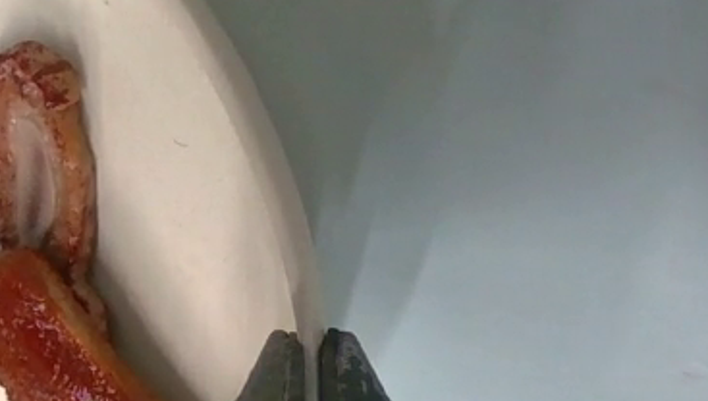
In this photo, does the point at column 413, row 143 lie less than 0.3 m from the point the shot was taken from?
Yes.

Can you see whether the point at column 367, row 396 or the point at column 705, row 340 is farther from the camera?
The point at column 705, row 340.

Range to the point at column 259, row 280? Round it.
0.16 m.

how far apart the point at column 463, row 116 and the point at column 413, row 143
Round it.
0.01 m.

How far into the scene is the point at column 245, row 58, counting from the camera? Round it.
0.16 m.

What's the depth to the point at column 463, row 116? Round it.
0.15 m.

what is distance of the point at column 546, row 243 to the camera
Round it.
0.15 m.

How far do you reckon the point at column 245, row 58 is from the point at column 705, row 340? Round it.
0.10 m.

